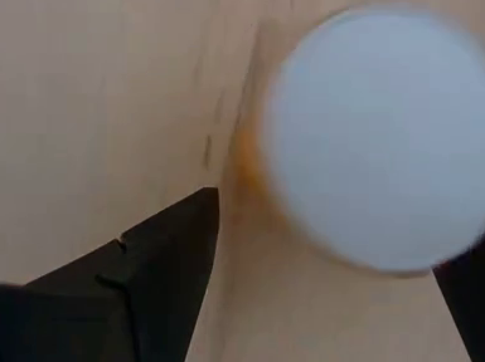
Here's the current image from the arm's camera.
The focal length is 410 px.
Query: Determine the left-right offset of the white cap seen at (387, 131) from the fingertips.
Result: Right by 6 mm
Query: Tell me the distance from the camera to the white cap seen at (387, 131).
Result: 66 mm
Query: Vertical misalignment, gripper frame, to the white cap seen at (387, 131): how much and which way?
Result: Up by 34 mm
